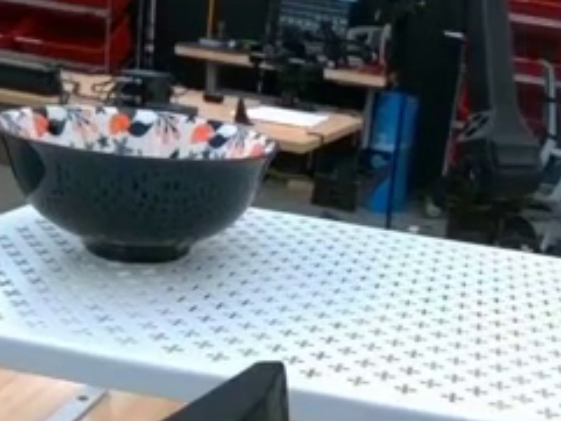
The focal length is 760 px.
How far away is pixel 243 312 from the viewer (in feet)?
0.976

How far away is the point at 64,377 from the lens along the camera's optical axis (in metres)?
0.259

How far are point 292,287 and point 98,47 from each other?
3.710m

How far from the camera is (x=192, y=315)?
11.46 inches

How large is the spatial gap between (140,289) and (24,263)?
0.052m

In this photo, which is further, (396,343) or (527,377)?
(396,343)

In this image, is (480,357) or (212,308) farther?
(212,308)

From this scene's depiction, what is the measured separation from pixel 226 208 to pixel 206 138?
63 mm

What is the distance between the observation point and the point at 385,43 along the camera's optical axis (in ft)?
11.077

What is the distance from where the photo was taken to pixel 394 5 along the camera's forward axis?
3.478 meters

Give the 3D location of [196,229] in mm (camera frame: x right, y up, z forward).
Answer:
(-34, -8, 330)

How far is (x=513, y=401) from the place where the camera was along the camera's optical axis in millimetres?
238

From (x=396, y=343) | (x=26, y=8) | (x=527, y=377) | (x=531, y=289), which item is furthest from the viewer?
(x=26, y=8)

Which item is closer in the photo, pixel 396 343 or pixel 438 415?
pixel 438 415

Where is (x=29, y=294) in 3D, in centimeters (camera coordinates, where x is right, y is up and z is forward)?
(-9.1, -3.2, 29.9)

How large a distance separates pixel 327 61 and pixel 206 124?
311.3 cm

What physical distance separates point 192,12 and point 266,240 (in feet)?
11.588

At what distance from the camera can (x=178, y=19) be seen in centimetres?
379.0

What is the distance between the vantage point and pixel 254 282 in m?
0.330

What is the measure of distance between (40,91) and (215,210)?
1.874m

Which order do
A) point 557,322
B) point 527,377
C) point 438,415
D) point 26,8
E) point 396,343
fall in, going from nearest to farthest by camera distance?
point 438,415 < point 527,377 < point 396,343 < point 557,322 < point 26,8

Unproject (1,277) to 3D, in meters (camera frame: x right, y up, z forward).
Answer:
(-0.105, -0.027, 0.312)

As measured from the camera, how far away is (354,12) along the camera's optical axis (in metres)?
3.538
